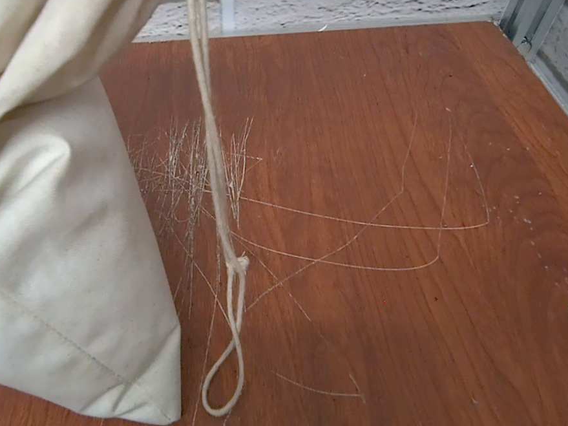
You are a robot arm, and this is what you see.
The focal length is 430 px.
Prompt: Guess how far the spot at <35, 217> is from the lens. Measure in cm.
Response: 13.3 centimetres

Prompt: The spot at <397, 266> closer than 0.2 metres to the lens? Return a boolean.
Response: false

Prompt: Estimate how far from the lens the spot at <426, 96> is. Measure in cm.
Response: 36.7 centimetres

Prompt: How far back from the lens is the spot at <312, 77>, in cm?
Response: 37.7 centimetres

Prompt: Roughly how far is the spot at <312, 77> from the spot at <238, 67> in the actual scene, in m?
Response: 0.065 metres

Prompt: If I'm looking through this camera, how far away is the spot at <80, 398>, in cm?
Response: 17.5 centimetres

